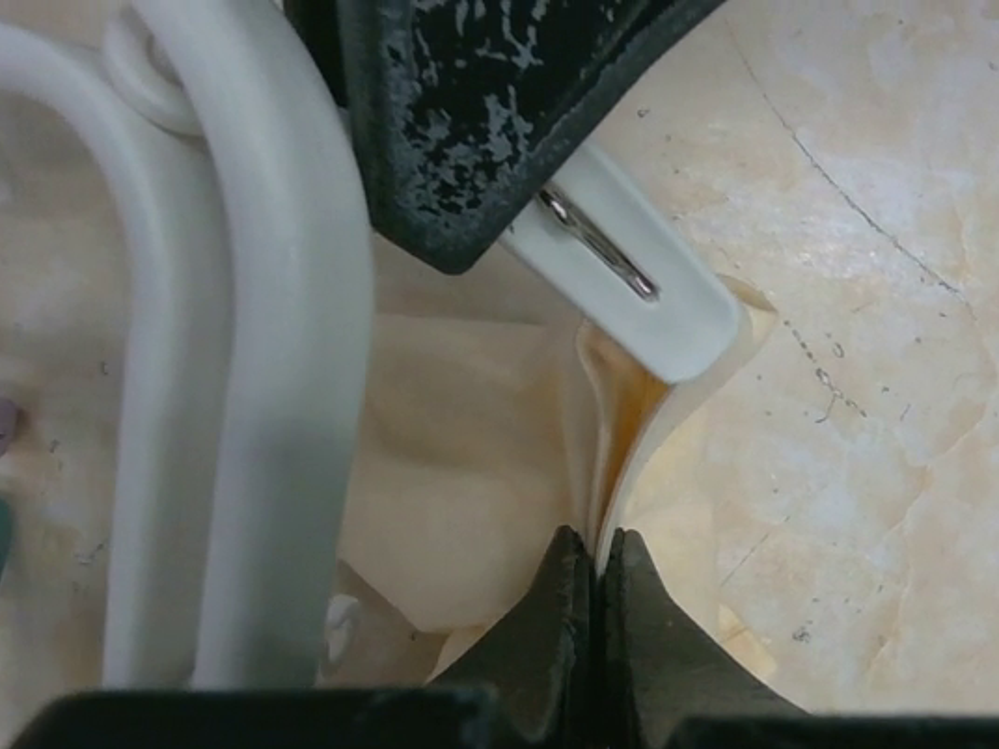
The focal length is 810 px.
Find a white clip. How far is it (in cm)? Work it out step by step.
Location: (591, 233)
Edge pixels: (591, 317), (670, 227)
Apparent size = √((670 − 591)² + (317 − 227)²) = 120 px
Physical size ≈ 1.4 cm
Distance = focal length × physical size ÷ apparent size = 810 × 1.4 ÷ 120 = 9.4 cm
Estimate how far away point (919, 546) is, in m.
0.210
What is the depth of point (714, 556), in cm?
20.6
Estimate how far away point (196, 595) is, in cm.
7.5
